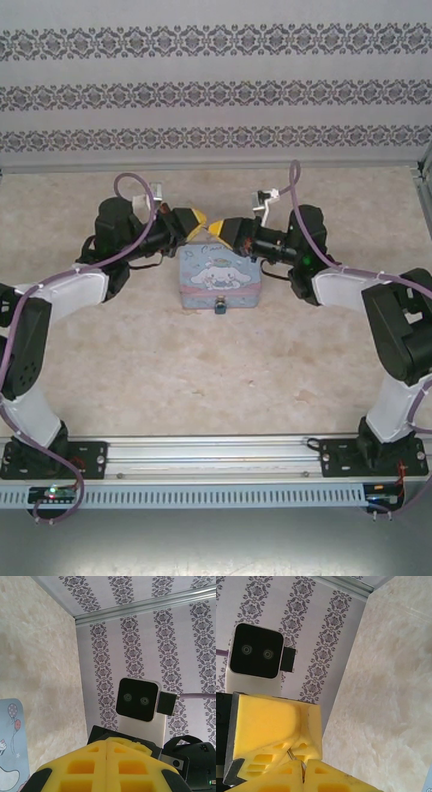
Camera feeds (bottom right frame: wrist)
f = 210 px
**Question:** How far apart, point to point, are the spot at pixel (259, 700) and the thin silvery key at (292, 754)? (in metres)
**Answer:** 0.032

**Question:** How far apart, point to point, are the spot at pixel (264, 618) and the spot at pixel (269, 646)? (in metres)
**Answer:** 0.531

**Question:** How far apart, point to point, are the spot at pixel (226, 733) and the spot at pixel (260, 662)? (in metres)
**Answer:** 0.065

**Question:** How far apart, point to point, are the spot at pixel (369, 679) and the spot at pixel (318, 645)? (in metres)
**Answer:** 0.267

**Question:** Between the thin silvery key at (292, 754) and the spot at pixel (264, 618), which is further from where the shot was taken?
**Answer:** spot at pixel (264, 618)

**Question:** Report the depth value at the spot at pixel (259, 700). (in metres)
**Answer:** 0.102

